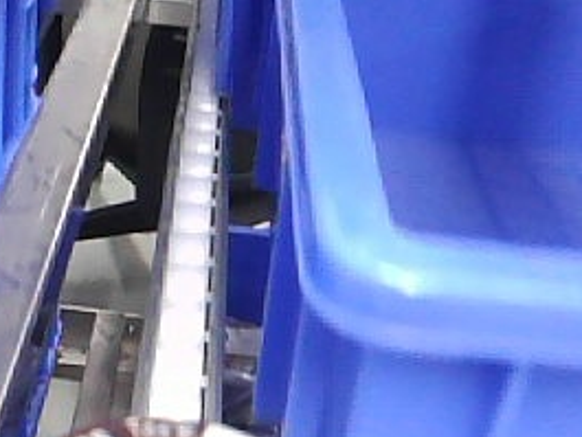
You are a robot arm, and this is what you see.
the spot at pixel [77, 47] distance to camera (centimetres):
74.2
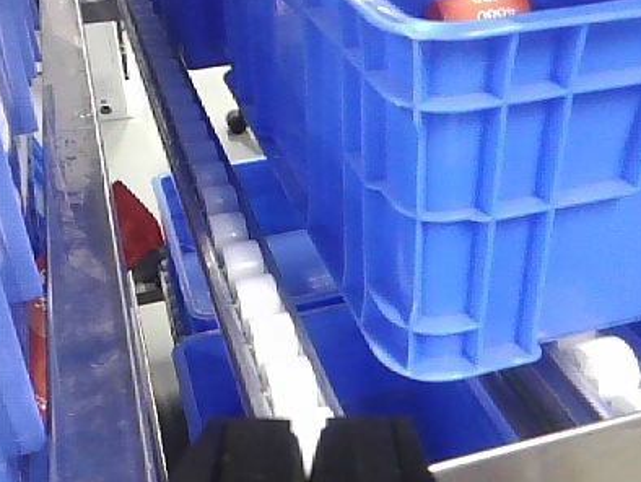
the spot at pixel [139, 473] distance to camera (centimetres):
28.0
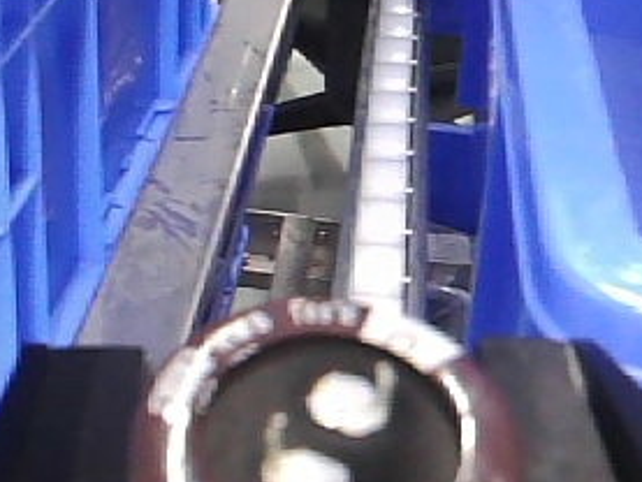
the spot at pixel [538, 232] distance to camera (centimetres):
19.5
